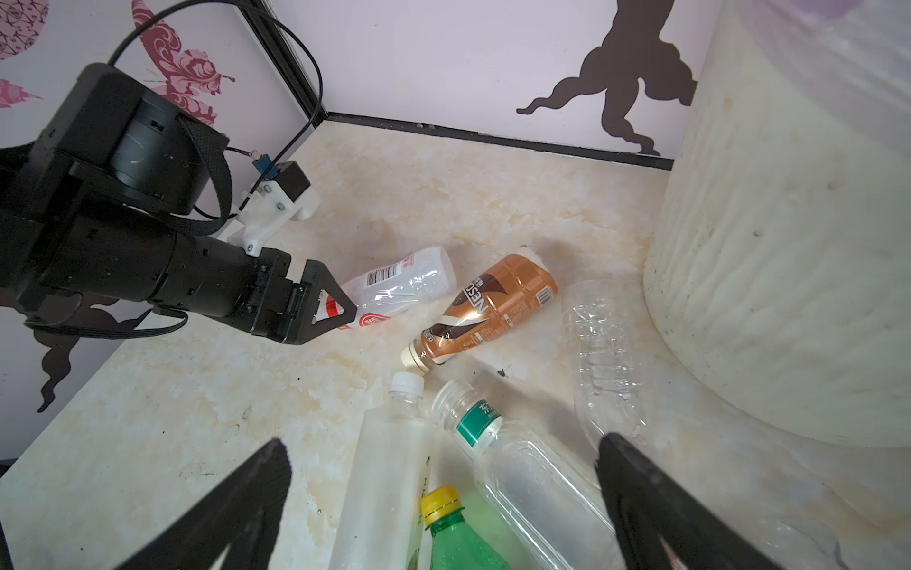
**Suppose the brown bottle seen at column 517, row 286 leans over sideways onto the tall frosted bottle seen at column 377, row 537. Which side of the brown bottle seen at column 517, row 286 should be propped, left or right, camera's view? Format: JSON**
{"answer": "left"}

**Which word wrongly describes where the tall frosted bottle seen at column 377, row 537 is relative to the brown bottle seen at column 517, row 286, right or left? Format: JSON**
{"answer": "right"}

